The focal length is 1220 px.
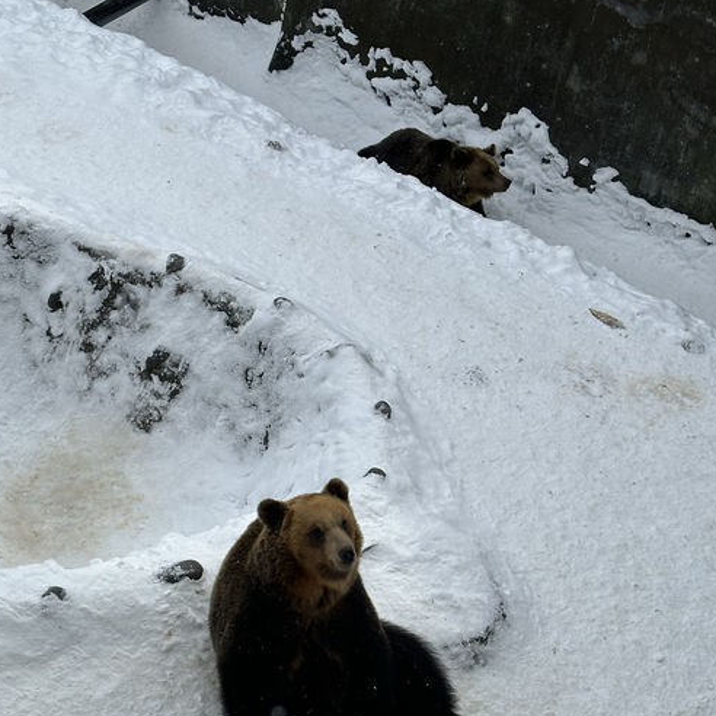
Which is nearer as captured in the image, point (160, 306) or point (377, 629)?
point (377, 629)

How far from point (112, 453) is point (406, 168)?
14.0 feet

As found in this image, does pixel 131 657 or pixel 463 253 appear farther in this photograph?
pixel 463 253

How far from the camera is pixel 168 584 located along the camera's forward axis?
5.14 m

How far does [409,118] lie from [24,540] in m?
6.59

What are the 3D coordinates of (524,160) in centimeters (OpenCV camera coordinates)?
(153, -182, 1133)

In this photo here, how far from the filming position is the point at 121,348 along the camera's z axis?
7.61 m

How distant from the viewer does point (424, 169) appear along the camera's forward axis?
10370 millimetres

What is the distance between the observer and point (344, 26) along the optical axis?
1226 cm

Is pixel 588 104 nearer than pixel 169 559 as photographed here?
No

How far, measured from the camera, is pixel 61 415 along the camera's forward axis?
7.69 m

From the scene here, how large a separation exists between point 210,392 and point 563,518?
231 cm

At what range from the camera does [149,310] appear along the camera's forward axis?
297 inches

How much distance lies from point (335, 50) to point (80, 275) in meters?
5.56

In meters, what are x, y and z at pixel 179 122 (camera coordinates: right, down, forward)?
(-1.39, -1.83, 9.47)

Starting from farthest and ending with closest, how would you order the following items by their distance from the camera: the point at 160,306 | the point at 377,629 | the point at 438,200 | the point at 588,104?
the point at 588,104 > the point at 438,200 > the point at 160,306 > the point at 377,629

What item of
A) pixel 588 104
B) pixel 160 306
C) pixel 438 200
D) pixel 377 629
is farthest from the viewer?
pixel 588 104

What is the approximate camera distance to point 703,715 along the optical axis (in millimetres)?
5445

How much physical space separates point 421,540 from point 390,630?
0.83 metres

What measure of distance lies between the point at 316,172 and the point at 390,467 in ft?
11.7

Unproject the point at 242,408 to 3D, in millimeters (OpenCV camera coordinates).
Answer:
(-694, 301, 7268)

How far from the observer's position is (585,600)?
19.4ft

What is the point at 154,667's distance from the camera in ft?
16.0
